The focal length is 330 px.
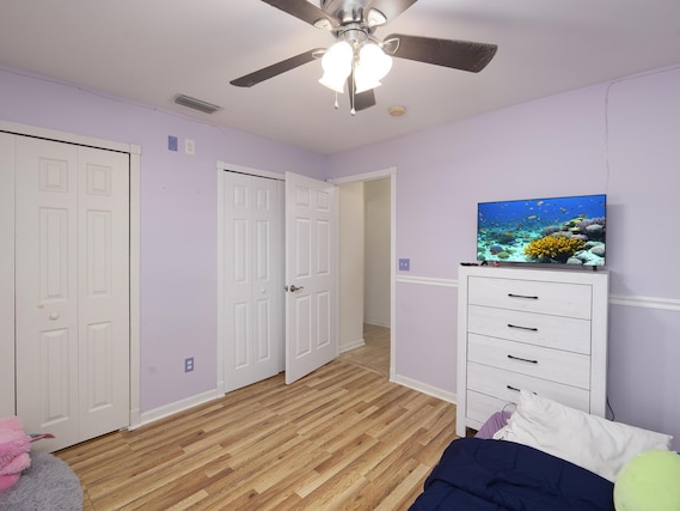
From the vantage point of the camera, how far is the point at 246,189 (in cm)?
313

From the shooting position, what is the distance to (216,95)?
7.69 feet

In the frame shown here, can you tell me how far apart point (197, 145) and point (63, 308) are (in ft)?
5.16

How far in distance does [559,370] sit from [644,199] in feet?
3.93

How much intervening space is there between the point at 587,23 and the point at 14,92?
3.22 meters

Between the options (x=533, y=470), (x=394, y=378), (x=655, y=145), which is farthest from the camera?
(x=394, y=378)

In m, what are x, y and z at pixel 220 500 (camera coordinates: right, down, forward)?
(-0.65, 1.32, 1.75)

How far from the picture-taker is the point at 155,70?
6.57ft

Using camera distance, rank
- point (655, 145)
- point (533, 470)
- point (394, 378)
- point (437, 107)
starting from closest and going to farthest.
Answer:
point (533, 470), point (655, 145), point (437, 107), point (394, 378)

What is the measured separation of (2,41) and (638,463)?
3442 mm

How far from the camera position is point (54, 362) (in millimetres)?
2118

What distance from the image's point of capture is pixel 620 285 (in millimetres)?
2177

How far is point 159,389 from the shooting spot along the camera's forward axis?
2584 millimetres

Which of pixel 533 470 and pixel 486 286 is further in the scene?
pixel 486 286

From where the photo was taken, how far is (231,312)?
3030mm

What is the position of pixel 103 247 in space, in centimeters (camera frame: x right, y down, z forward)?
(-170, -6, 230)

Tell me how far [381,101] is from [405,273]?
62.0 inches

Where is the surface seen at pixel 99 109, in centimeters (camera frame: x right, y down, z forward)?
(-169, -103, 226)

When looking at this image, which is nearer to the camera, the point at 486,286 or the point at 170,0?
the point at 170,0

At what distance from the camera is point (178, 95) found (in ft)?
7.67

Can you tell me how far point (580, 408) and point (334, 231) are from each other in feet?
8.64

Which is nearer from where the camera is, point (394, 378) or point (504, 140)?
point (504, 140)

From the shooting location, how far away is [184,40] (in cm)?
172
